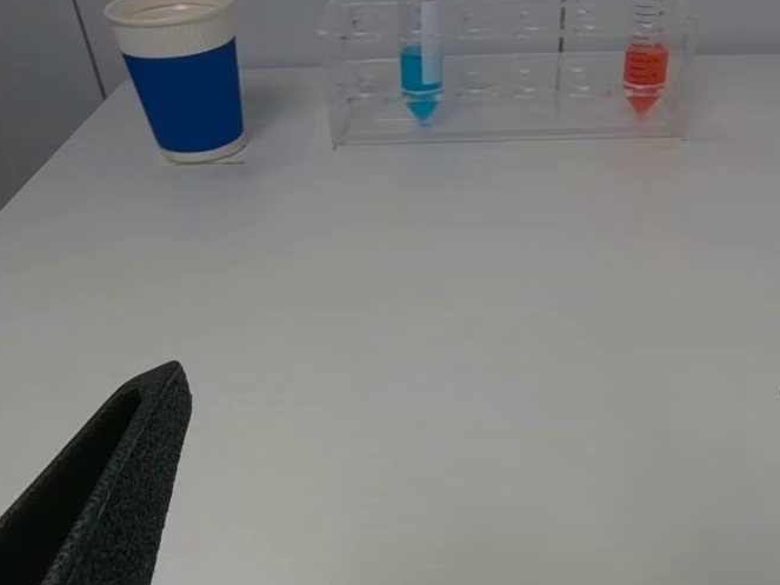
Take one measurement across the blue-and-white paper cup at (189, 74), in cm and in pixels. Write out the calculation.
True size ≈ 6.5 cm
Endpoints: (132, 79), (238, 70)
Apparent size = sqrt((238 - 132)^2 + (79 - 70)^2) = 106 px
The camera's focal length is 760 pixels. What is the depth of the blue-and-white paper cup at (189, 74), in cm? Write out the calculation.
Depth = focal length * true size / apparent size = 760 * 6.5 / 106 = 46.6 cm
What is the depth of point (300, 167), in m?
0.496
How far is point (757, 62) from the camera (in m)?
0.620
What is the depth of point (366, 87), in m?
0.519
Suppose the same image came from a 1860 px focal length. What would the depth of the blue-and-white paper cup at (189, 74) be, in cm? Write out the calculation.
Depth = focal length * true size / apparent size = 1860 * 6.5 / 106 = 114.1 cm
